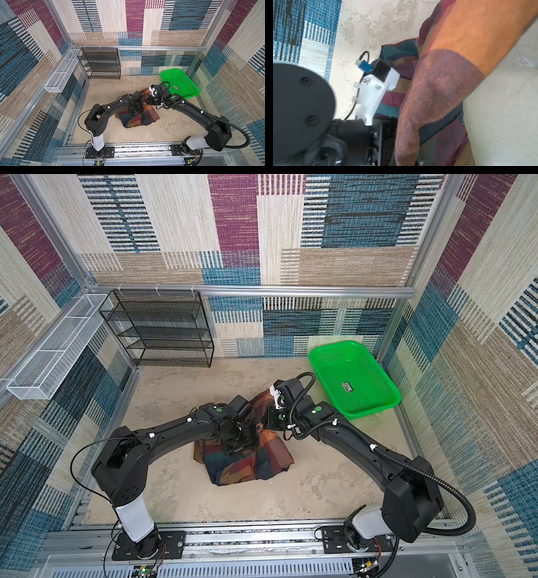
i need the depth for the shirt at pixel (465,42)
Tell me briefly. The shirt at pixel (465,42) sits 2.7 inches from the camera.
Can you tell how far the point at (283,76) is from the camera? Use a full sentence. Relative to the camera, the point at (283,76) sits at a depth of 2.9 inches.
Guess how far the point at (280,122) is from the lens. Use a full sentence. In camera coordinates, the point at (280,122) has a depth of 2.4 inches.
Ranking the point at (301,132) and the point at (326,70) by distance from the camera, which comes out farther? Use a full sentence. As for the point at (301,132) and the point at (326,70), the farther away is the point at (326,70).
